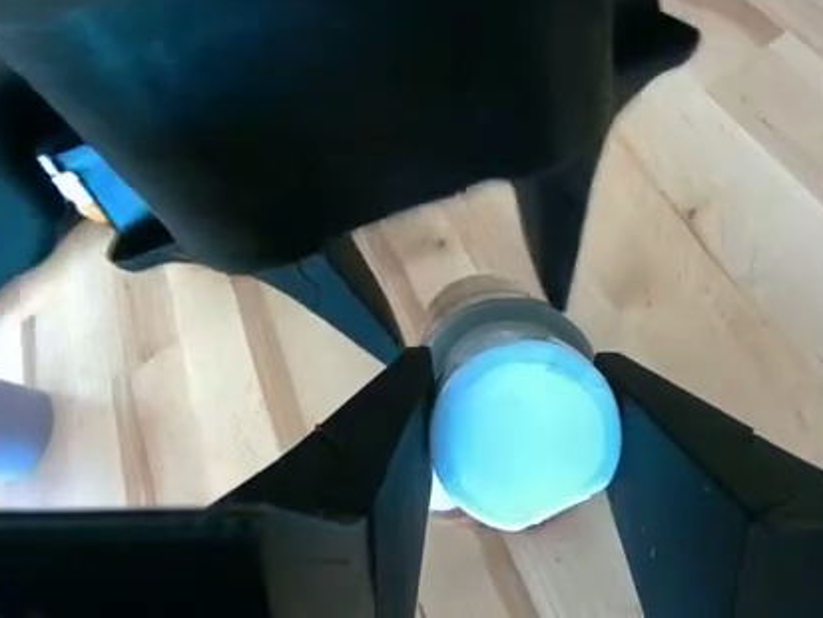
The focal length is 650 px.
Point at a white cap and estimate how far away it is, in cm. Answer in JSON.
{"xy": [527, 429], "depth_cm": 8.9}
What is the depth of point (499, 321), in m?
0.110
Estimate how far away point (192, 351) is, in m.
0.373
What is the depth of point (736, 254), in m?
0.261
